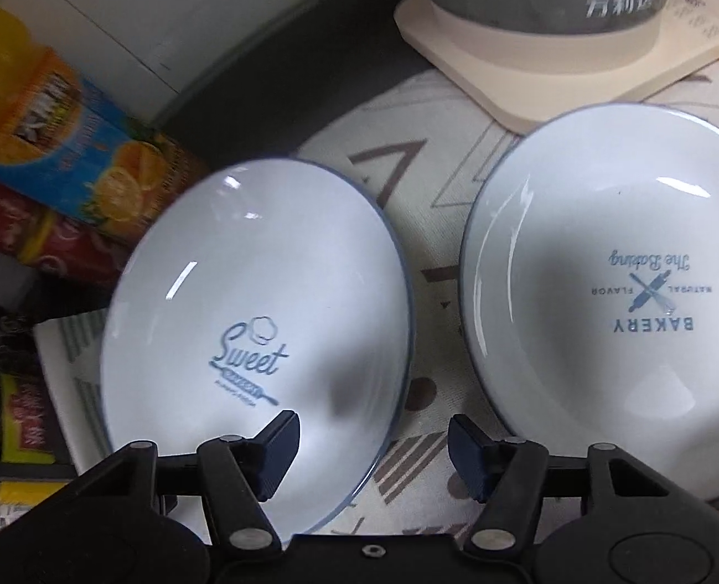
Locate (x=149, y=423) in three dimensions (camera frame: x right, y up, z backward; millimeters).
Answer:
(-126, -76, -213)

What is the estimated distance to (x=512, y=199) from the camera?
16.1cm

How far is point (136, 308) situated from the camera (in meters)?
0.228

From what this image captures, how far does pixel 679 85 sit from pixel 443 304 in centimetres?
19.8

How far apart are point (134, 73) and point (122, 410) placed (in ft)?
0.745

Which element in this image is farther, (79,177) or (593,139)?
(79,177)

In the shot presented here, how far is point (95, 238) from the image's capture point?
249 mm

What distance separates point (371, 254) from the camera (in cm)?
18.1

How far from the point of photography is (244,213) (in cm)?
21.9

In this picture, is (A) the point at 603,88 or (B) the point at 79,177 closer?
(A) the point at 603,88

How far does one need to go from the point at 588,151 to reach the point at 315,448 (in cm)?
18.9

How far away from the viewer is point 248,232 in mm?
221

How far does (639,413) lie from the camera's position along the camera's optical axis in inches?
5.36

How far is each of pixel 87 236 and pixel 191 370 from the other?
0.417ft

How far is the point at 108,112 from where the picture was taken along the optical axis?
0.601 feet

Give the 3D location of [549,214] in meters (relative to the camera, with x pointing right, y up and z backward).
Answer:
(0.082, 0.035, -0.164)
